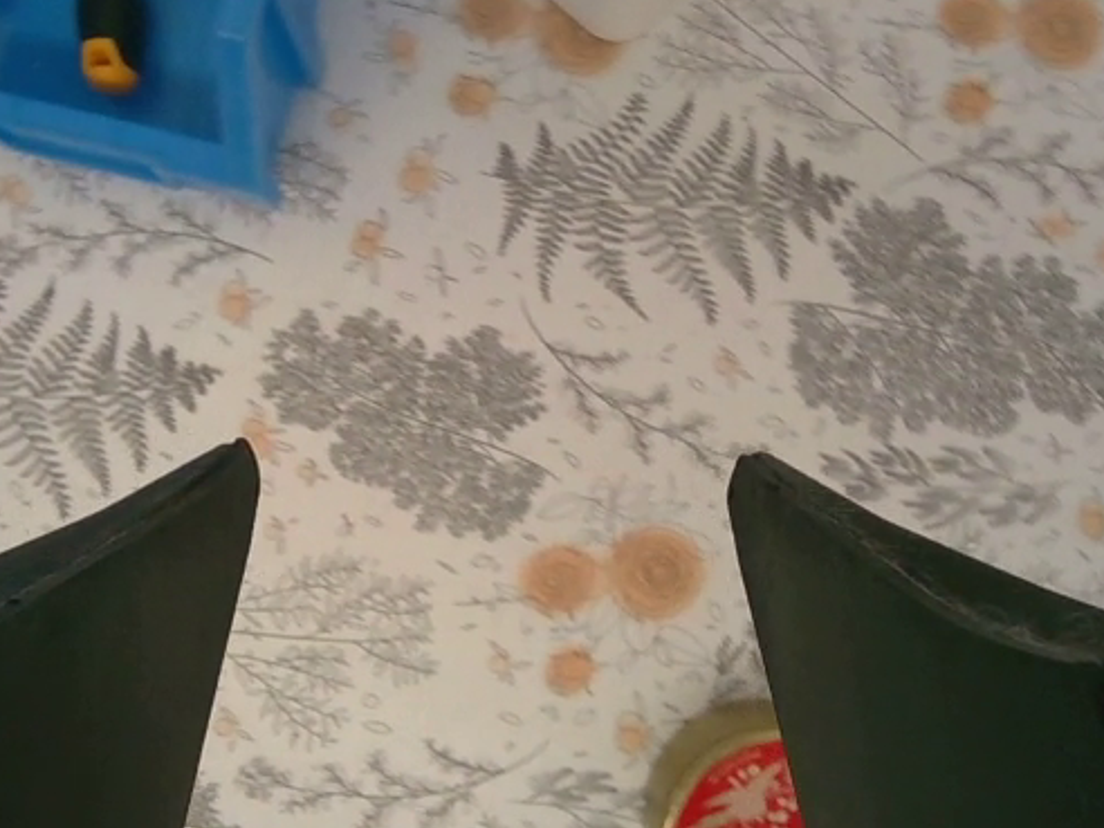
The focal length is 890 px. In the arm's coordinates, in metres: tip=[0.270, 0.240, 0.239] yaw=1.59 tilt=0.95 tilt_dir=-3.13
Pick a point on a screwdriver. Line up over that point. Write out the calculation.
Screwdriver: at (108, 1)
Spot straight below the gripper: (497, 448)
Gap right in the image: about -0.160 m
Gap up in the image: about 0.181 m
Image right, in the arm's axes = (cos(yaw), sin(yaw)) = (cos(1.59), sin(1.59)) = (-0.019, 1.000)
Image up, in the arm's axes = (-sin(yaw), cos(yaw)) = (-1.000, -0.019)
Move = gap right * image right + gap up * image up = -0.160 * (-0.019, 1.000) + 0.181 * (-1.000, -0.019) = (-0.178, -0.163) m
Goal = tip + move = (0.270, 0.240) + (-0.178, -0.163) = (0.092, 0.077) m
Length of the move = sqrt((-0.178)^2 + (-0.163)^2) = 0.241 m
Lined up before the move (within 0.02 m)? 0.241 >= 0.02, so no
